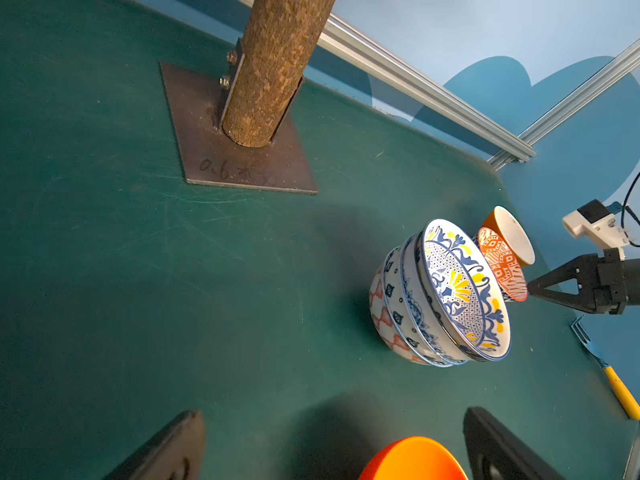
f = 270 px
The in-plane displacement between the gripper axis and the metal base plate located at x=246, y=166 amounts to 88 mm to the left and 42 mm up.
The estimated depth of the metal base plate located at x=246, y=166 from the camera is 267 mm.
